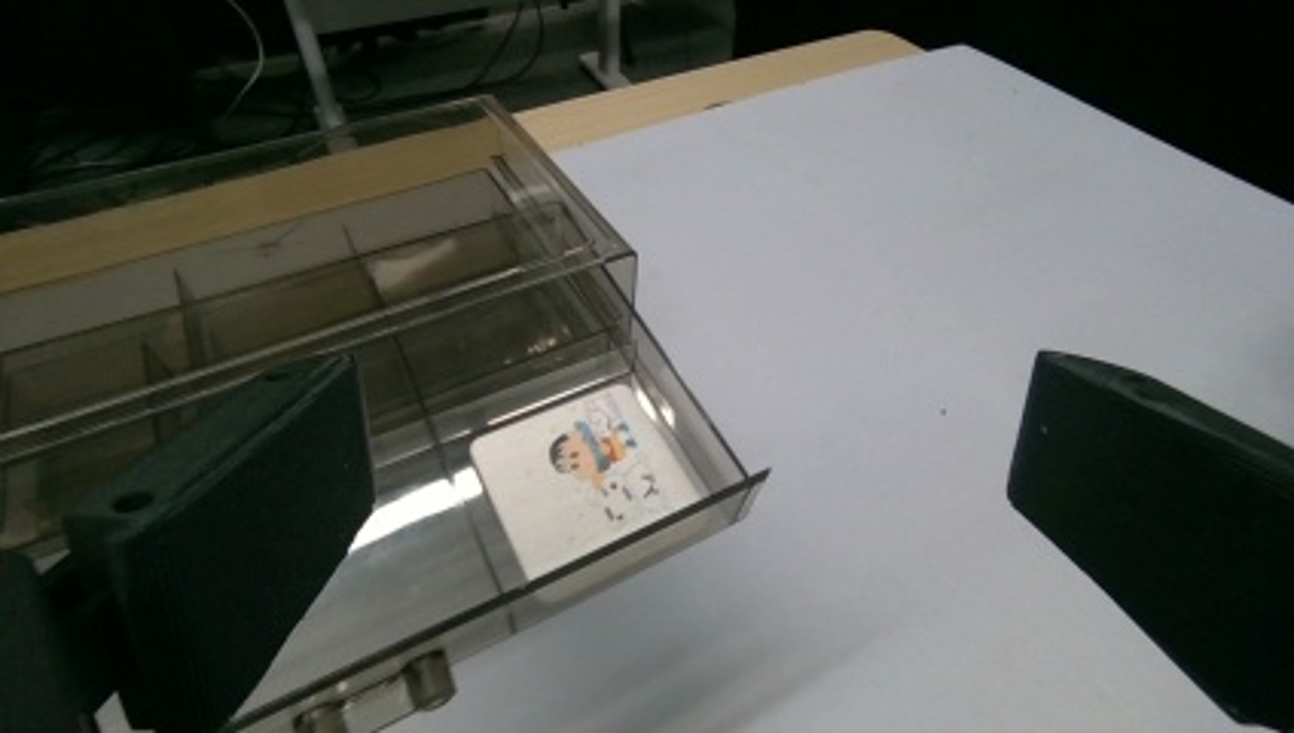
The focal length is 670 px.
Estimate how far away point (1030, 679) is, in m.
0.239
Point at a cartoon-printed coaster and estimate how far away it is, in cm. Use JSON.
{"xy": [587, 477], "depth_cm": 20.3}
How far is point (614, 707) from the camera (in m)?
0.228
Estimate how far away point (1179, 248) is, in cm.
41.6
